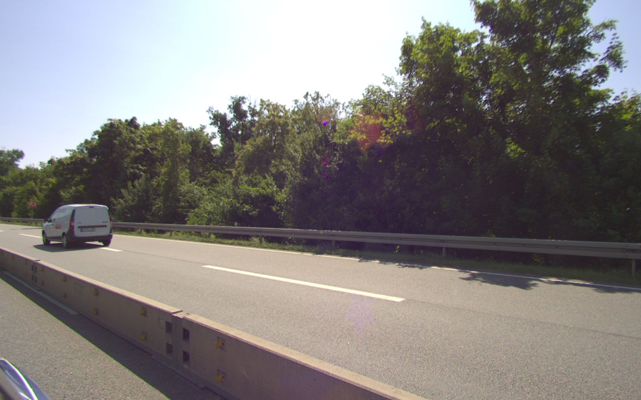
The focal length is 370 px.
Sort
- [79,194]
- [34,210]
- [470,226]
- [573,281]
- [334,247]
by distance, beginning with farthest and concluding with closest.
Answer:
[34,210] → [79,194] → [334,247] → [470,226] → [573,281]

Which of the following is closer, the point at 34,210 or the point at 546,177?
the point at 546,177

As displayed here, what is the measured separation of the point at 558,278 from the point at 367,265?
4.27m

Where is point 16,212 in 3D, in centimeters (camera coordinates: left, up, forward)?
(4718, -192, 5735)

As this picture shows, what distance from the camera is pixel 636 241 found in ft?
29.0

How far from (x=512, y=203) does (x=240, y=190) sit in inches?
559

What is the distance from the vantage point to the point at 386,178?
43.0ft

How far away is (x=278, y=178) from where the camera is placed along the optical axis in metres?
24.1

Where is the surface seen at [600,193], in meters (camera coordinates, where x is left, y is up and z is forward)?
(-7.48, 0.17, 9.82)

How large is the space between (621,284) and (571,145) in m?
4.47

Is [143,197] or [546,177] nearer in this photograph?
[546,177]

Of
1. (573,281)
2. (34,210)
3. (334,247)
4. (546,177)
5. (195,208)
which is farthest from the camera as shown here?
(34,210)

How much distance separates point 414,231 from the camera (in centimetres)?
1282

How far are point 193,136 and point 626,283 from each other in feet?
129

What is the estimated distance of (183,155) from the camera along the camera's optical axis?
104 ft

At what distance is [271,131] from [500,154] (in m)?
15.4

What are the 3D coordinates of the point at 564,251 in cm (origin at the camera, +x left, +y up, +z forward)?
(-541, -111, 815)

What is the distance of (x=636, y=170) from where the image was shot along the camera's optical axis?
8981 mm

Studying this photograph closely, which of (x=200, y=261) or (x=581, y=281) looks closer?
(x=581, y=281)

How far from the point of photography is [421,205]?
12.7 m

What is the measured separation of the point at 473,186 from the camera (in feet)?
38.3

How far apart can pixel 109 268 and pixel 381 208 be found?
8.93 m

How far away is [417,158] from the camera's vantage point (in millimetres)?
13278
